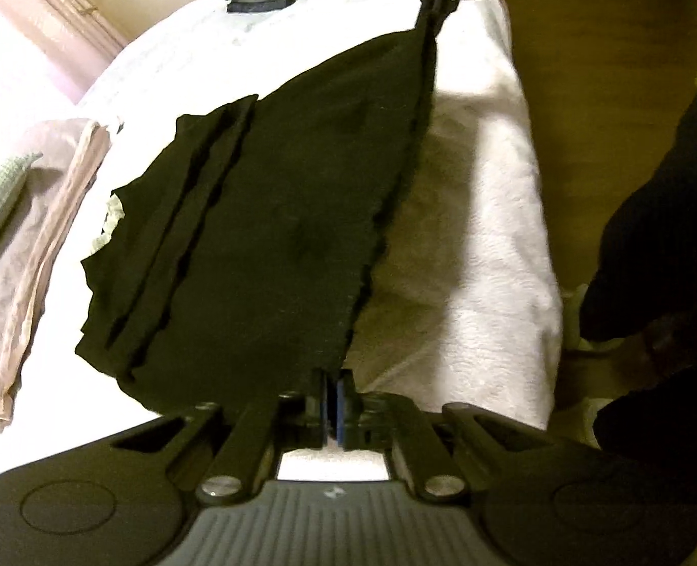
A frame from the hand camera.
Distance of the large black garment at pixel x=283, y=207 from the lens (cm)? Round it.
Approximately 38 cm.
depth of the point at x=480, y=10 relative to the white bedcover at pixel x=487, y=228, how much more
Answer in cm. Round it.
Just about 13 cm.
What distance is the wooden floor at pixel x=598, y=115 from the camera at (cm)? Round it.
Maybe 105 cm.
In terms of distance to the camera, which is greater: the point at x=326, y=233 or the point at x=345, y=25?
The point at x=345, y=25 is the farther one.
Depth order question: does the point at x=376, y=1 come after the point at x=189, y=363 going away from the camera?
yes
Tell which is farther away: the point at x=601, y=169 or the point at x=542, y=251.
It would be the point at x=601, y=169.
